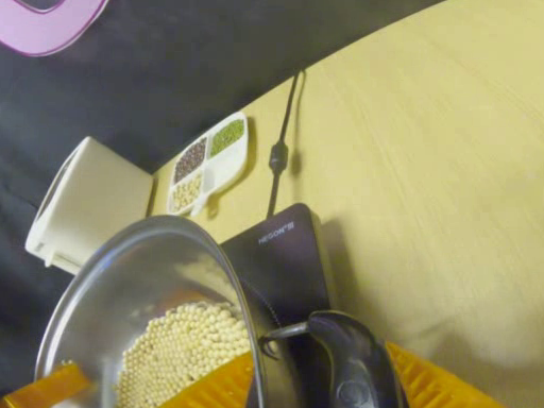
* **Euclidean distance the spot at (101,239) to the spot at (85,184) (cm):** 9.8
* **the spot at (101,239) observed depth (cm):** 45.4
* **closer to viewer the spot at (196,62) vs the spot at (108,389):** spot at (108,389)
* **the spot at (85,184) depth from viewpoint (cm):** 46.3
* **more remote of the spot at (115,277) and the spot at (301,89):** spot at (301,89)
